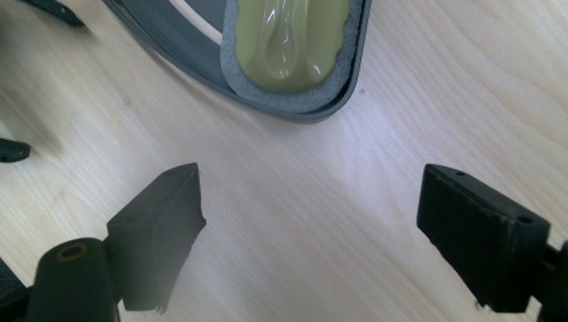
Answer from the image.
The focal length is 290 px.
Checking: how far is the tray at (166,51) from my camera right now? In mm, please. 198 mm.
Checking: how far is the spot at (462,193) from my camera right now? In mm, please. 76 mm.
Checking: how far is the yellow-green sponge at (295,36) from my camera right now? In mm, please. 154 mm.
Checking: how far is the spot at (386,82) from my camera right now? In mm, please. 195 mm.
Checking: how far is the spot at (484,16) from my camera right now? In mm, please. 189 mm.
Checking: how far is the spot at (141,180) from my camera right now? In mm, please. 208 mm.
